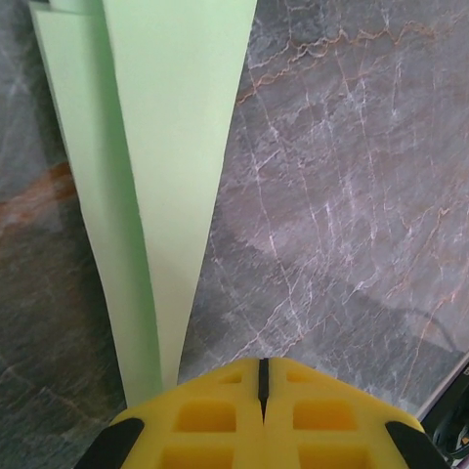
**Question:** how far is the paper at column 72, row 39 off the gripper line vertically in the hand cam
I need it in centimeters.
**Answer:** up 7.4

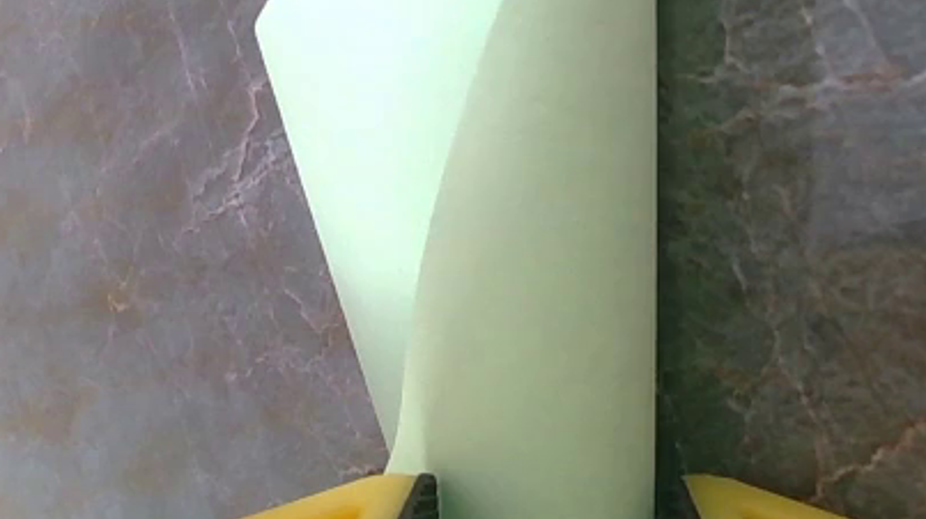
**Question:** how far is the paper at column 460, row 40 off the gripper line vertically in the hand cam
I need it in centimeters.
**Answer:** up 4.1

